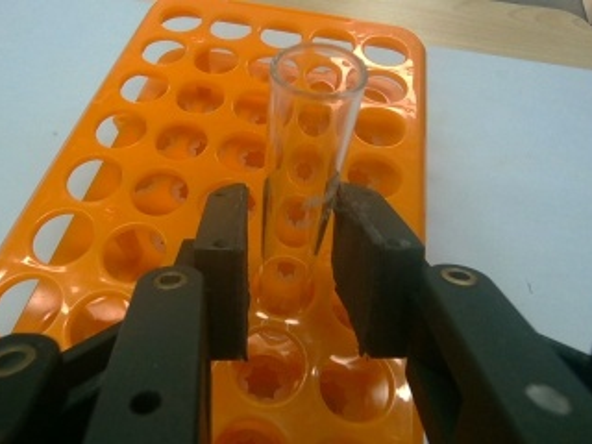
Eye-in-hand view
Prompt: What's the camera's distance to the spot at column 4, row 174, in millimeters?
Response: 180 millimeters

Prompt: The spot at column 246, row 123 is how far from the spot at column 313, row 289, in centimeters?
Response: 7.1 centimeters

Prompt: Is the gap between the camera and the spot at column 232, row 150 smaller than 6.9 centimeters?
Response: no

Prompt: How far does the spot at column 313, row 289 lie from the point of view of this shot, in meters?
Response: 0.104 meters

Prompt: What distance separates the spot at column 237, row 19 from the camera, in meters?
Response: 0.178 meters

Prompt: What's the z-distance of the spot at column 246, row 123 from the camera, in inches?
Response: 5.7 inches

